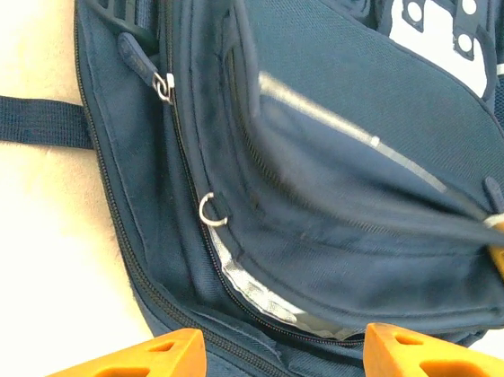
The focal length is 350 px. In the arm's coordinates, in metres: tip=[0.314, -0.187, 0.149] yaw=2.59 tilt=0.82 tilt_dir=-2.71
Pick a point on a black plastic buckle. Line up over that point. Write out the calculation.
Black plastic buckle: at (117, 13)
Going straight down, the gripper lands at: (193, 317)
Error right in the picture: about -0.044 m
Error up in the picture: about 0.143 m
Picture right, in the arm's axes = (cos(yaw), sin(yaw)) = (cos(2.59), sin(2.59)) = (-0.852, 0.524)
Picture up, in the arm's axes = (-sin(yaw), cos(yaw)) = (-0.524, -0.852)
Move = error right * picture right + error up * picture up = -0.044 * (-0.852, 0.524) + 0.143 * (-0.524, -0.852) = (-0.037, -0.145) m
New position = tip + move = (0.314, -0.187) + (-0.037, -0.145) = (0.277, -0.332) m
Distance to move = sqrt((-0.037)^2 + (-0.145)^2) = 0.150 m
Lined up before moving (within 0.02 m)? 0.150 >= 0.02, so no
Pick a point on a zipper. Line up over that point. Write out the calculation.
Zipper: at (169, 309)
Going straight down, the gripper lands at: (193, 317)
Error right in the picture: about -0.010 m
Error up in the picture: about 0.003 m
Picture right, in the arm's axes = (cos(yaw), sin(yaw)) = (cos(2.59), sin(2.59)) = (-0.852, 0.524)
Picture up, in the arm's axes = (-sin(yaw), cos(yaw)) = (-0.524, -0.852)
Move = error right * picture right + error up * picture up = -0.010 * (-0.852, 0.524) + 0.003 * (-0.524, -0.852) = (0.007, -0.008) m
New position = tip + move = (0.314, -0.187) + (0.007, -0.008) = (0.321, -0.195) m
Distance to move = sqrt(0.007^2 + (-0.008)^2) = 0.011 m
Lined up before moving (within 0.02 m)? 0.011 < 0.02, so yes
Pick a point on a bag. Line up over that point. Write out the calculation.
Bag: at (247, 214)
Going straight down, the gripper lands at: (193, 317)
Error right in the picture: about 0.013 m
Error up in the picture: about 0.044 m
Picture right, in the arm's axes = (cos(yaw), sin(yaw)) = (cos(2.59), sin(2.59)) = (-0.852, 0.524)
Picture up, in the arm's axes = (-sin(yaw), cos(yaw)) = (-0.524, -0.852)
Move = error right * picture right + error up * picture up = 0.013 * (-0.852, 0.524) + 0.044 * (-0.524, -0.852) = (-0.034, -0.031) m
New position = tip + move = (0.314, -0.187) + (-0.034, -0.031) = (0.280, -0.218) m
Distance to move = sqrt((-0.034)^2 + (-0.031)^2) = 0.046 m
Lined up before moving (within 0.02 m)? 0.046 >= 0.02, so no
